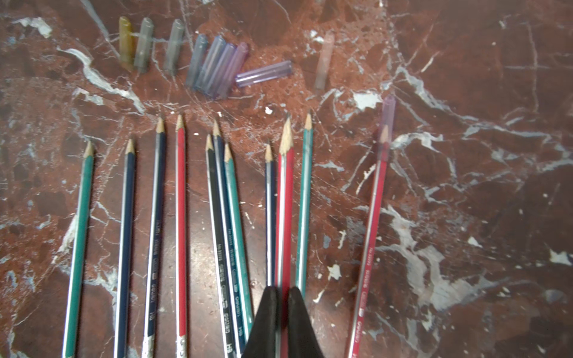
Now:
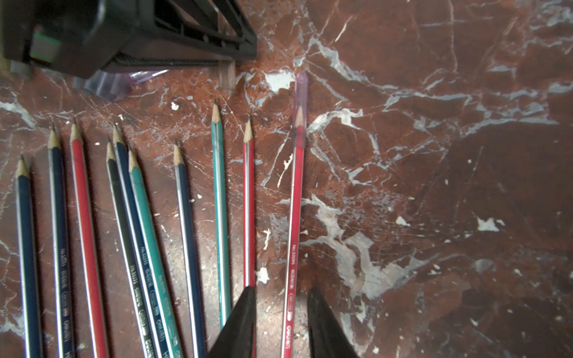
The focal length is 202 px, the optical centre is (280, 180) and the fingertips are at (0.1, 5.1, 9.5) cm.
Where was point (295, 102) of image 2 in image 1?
[380, 120]
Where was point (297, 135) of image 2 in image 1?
[383, 150]
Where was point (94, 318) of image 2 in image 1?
[179, 286]
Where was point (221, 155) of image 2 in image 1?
[310, 158]
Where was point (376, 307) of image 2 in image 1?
[442, 318]
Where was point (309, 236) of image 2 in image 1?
[383, 242]
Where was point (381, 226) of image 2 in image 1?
[453, 243]
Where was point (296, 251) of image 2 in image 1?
[372, 255]
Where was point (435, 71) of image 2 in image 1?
[516, 109]
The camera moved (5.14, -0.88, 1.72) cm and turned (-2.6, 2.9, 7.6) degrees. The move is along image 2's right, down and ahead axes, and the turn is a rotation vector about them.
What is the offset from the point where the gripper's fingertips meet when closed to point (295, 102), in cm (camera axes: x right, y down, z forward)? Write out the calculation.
Match in image 1: (380, 120)
Lens distortion: small
With the camera's turn undone = (380, 120) rotated by (2.6, -2.9, -7.6) degrees = (360, 99)
Parallax in x = 360 - 295 = 65 px
Pixels from centre = 360 - 280 = 80 px
Depth = (focal length * move right - pixels from centre * move ahead) / parallax = (202 * 5.14 - 80 * 1.72) / 65 = (1038.28 - 137.6) / 65 = 900.68 / 65 = 13.9 cm
Right of the camera: about 1.0 cm
Down from the camera: about -5.0 cm
From the fingertips = (right, down, depth) - fingertips = (1.0, -5.0, 13.9) - (0.1, 5.1, 9.5) = (0.9, -10.1, 4.4) cm
Would the fingertips close on that exact spot? no
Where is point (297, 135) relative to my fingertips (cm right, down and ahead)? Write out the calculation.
Match in image 1: (383, 150)
Lens distortion: small
With the camera's turn undone = (383, 150) rotated by (2.6, -2.9, -7.6) degrees = (366, 129)
Parallax in x = 366 - 297 = 69 px
Pixels from centre = 366 - 280 = 86 px
Depth = (focal length * move right - pixels from centre * move ahead) / parallax = (202 * 5.14 - 86 * 1.72) / 69 = (1038.28 - 147.92) / 69 = 890.36 / 69 = 12.9 cm
Right of the camera: about 1.1 cm
Down from the camera: about -2.7 cm
From the fingertips = (right, down, depth) - fingertips = (1.1, -2.7, 12.9) - (0.1, 5.1, 9.5) = (1.0, -7.8, 3.4) cm
Would the fingertips close on that exact spot? no
